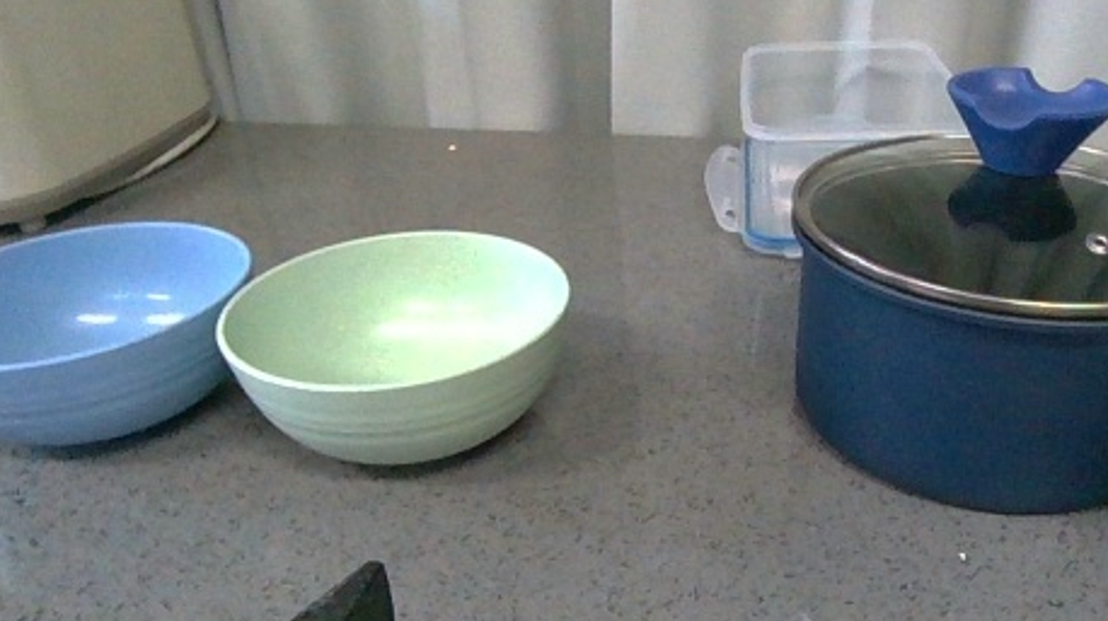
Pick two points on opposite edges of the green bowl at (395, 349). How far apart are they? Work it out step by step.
Actual size: about 12.3 cm
Edge pixels: (221, 347), (557, 347)
Apparent size = 557 - 221 = 336 px
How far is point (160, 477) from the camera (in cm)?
37.2
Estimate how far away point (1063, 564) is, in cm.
33.0
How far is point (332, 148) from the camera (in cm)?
72.5
